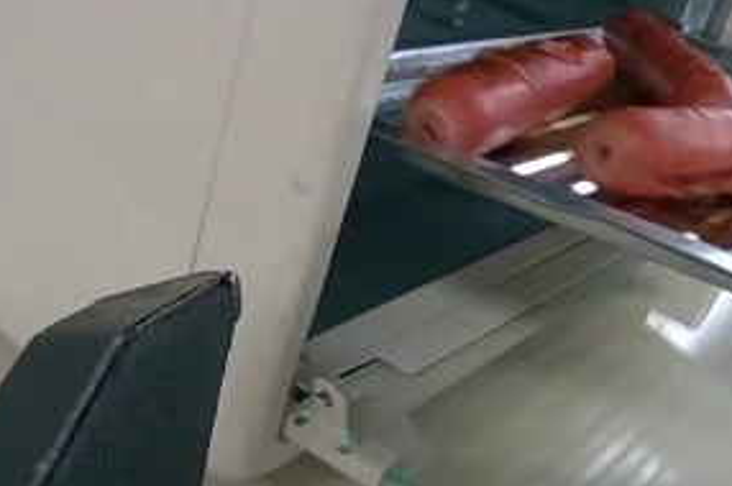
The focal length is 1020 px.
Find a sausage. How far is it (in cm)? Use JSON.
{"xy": [472, 108], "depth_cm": 20.5}
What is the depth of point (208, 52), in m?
0.172
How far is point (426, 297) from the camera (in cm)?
26.7
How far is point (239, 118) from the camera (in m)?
0.172
